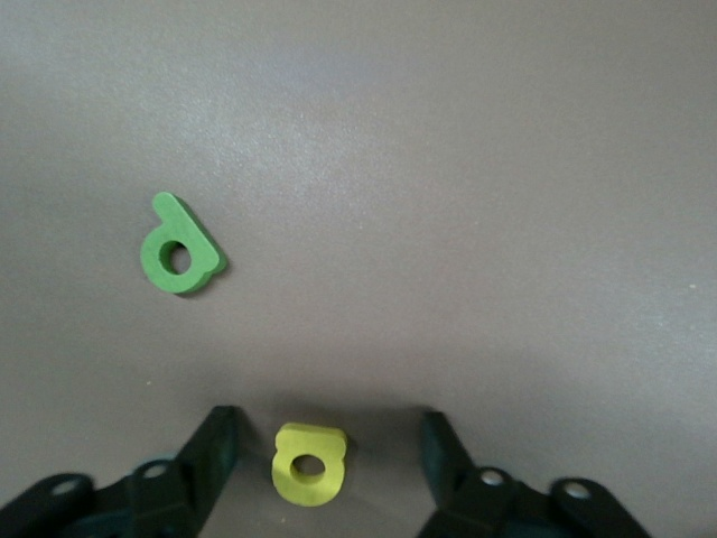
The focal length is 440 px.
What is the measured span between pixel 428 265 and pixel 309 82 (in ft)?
0.251

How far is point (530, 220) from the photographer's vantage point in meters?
0.150

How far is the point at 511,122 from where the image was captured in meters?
0.150

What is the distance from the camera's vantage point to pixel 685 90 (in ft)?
0.488

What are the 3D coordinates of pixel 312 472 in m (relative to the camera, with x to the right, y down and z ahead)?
(-0.017, 0.070, 0.151)

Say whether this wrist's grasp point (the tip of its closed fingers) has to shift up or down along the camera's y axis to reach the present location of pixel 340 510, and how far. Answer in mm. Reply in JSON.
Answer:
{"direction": "down", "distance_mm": 24}

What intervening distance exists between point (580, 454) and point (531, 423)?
0.066 ft

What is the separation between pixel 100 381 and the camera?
15.3 centimetres

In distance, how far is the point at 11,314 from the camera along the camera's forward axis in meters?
0.154

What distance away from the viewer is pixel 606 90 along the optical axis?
149 millimetres

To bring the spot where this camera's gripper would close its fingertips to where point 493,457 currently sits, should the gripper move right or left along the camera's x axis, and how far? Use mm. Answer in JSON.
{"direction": "right", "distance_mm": 57}

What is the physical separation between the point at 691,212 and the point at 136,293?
0.644 feet

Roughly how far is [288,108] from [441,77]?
0.055 meters

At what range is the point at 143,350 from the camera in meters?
0.153

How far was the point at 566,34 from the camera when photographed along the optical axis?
0.492 ft

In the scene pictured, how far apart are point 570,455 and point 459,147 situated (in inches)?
4.46

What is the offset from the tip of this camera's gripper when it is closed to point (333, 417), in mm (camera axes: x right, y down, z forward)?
(1, -9, -13)

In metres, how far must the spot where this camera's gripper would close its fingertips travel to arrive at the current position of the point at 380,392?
0.028

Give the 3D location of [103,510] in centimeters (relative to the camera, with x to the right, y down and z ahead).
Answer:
(-6.3, 5.8, 10.4)

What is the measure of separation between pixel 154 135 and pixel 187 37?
0.037m

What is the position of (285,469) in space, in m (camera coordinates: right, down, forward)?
(-0.026, 0.067, 0.145)

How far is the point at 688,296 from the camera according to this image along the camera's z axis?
0.148 metres
